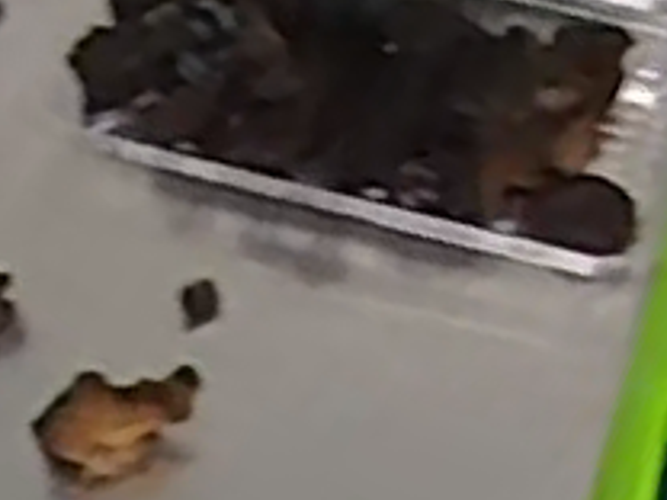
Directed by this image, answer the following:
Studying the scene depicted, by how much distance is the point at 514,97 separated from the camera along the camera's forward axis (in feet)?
2.13

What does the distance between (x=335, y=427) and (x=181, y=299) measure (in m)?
0.07

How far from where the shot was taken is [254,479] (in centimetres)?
59.4

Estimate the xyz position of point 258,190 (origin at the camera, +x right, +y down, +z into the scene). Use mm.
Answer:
(-26, -21, 645)

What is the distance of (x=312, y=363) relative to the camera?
617mm

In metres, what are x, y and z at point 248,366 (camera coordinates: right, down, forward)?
(-0.028, 0.039, 0.616)

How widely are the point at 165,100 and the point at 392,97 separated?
8.5 centimetres

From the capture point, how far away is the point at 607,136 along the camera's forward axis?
66.7 cm

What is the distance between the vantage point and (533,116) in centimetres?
64.4

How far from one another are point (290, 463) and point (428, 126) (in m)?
0.13

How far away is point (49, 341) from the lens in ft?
2.08

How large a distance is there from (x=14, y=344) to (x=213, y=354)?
7.0 centimetres

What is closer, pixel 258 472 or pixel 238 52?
pixel 258 472

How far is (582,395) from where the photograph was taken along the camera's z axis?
61.5 cm

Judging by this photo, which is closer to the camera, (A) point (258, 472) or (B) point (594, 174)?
(A) point (258, 472)

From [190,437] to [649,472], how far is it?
0.19m

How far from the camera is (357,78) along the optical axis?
0.64 metres

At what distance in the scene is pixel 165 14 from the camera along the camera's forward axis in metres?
0.67

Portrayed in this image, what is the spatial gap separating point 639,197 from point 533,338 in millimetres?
67

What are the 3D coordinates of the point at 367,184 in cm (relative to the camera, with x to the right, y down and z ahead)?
(1.2, -2.3, 64.9)
